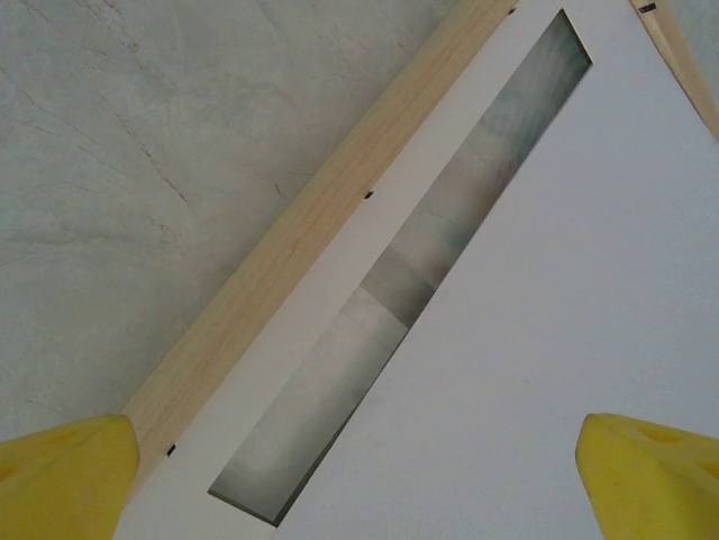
Query: Where along the depth axis is the spot at pixel (390, 378), counting from the camera?
a) 22 centimetres
b) 45 centimetres
c) 11 centimetres
Result: a)
Query: Range to the rail at (305, 225)?
a) 36 centimetres
b) 18 centimetres
Result: b)
Query: Looking at this photo, what's the depth of the spot at pixel (200, 480)?
a) 34 centimetres
b) 18 centimetres
c) 65 centimetres
Result: b)
Query: Is the spot at pixel (139, 500) in front of the spot at pixel (552, 252), as seen from the camera?
a) No
b) Yes
Result: b)
Query: the camera and the spot at pixel (472, 123) more than 40 centimetres apart?
a) Yes
b) No
Result: b)
Query: Would you say the spot at pixel (206, 174) is behind the spot at pixel (329, 338), depth-wise, from the camera's view?
a) Yes
b) No
Result: b)
